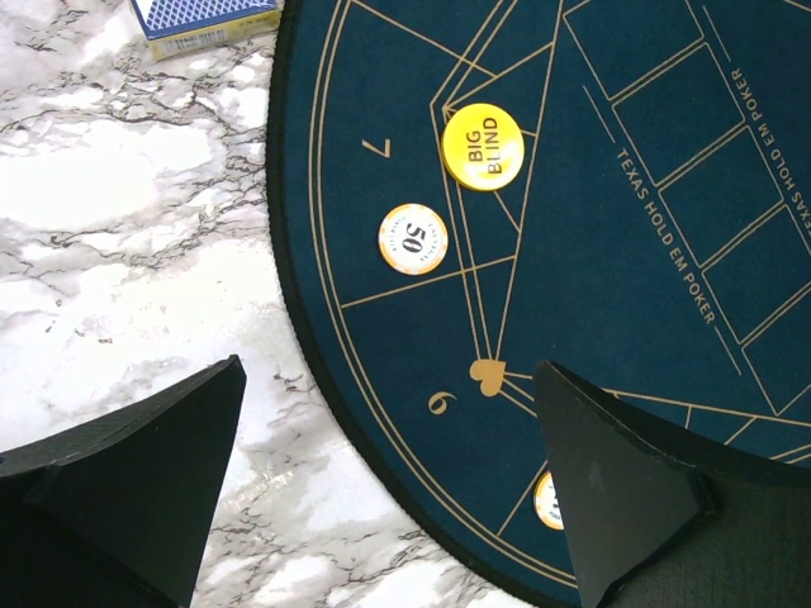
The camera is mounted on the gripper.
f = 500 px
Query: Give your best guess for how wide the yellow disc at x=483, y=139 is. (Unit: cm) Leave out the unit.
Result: 5.0
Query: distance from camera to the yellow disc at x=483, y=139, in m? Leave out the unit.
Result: 0.290
